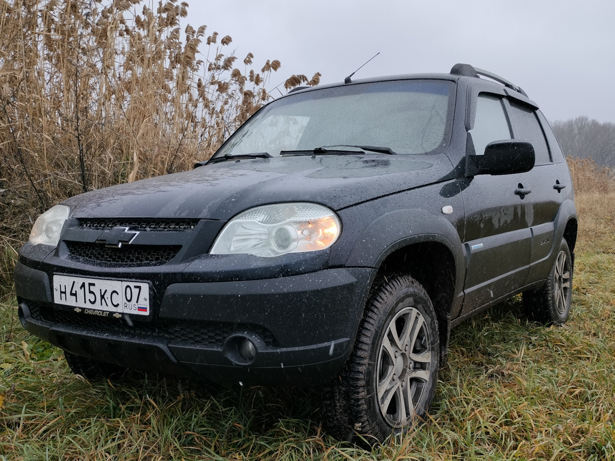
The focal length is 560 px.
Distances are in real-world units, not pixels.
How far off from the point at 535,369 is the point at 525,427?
2.58 ft

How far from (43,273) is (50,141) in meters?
2.53

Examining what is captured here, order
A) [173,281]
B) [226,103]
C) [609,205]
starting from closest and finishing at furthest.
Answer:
[173,281]
[226,103]
[609,205]

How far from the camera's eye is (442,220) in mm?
2274

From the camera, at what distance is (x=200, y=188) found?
209 cm

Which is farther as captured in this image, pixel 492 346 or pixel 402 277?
pixel 492 346

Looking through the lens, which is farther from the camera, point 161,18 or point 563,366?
point 161,18

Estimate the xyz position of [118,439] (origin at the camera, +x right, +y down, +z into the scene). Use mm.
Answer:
(-716, 791, 2145)

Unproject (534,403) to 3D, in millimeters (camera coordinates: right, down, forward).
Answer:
(993, 759, 2421)

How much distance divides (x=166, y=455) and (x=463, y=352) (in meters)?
1.79

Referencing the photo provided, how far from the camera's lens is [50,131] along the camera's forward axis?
439 centimetres

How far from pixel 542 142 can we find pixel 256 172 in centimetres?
244

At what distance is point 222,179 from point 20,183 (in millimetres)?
2658

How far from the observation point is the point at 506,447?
2.09m

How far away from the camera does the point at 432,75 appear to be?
3.01 meters

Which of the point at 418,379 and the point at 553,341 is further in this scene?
the point at 553,341

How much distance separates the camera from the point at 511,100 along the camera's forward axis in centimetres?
355

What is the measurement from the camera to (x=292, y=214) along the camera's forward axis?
6.02 ft

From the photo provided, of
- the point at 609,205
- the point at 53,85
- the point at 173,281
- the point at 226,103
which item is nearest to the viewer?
the point at 173,281

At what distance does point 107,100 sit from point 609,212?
10835 mm

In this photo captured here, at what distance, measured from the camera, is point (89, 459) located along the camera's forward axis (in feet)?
6.54

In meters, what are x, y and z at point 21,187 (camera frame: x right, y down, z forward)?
(-2.09, -0.31, 4.17)

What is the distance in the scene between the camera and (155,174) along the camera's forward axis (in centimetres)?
470
